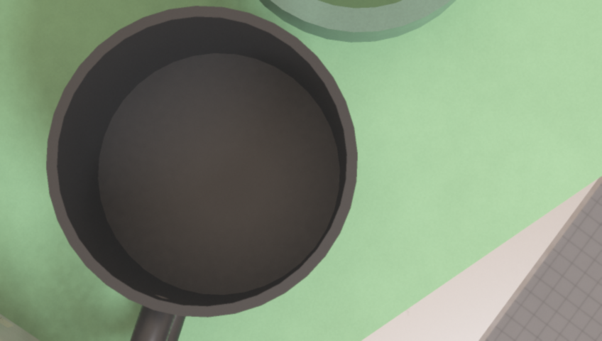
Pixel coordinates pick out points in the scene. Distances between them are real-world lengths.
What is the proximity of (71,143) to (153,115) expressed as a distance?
0.204 ft

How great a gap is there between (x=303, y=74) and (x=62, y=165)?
8.0 centimetres

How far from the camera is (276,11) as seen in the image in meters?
0.468

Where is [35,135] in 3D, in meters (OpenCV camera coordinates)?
(-0.088, -0.012, 0.477)

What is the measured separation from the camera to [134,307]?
474 mm

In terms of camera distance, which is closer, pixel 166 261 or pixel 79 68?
pixel 79 68

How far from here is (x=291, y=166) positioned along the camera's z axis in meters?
0.473

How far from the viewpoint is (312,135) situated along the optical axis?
473mm

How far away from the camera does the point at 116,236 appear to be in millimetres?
472

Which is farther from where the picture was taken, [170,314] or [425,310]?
[425,310]

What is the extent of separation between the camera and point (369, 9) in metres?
0.455

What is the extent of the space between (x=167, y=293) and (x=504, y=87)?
0.135 metres

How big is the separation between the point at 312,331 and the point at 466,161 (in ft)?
0.250

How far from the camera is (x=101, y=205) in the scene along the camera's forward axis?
0.469m

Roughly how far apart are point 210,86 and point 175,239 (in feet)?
0.171

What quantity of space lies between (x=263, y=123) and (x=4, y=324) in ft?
0.348

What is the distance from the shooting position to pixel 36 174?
0.477m

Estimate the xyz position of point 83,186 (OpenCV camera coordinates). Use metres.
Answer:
(-0.067, 0.005, 0.438)

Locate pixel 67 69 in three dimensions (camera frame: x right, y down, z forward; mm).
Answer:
(-78, -34, 478)

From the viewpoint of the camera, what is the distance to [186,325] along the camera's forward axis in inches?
18.67
